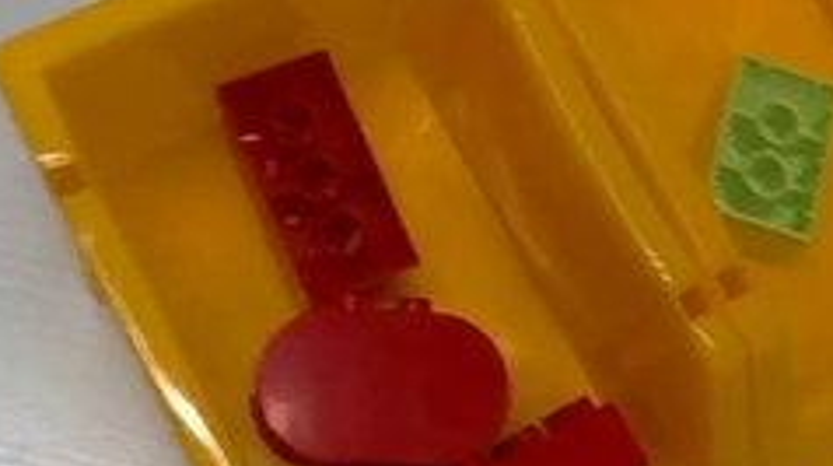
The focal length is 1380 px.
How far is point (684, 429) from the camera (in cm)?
33.2
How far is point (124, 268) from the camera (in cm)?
29.2
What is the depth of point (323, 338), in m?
0.34
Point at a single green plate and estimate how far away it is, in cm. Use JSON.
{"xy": [782, 138], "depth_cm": 38.0}
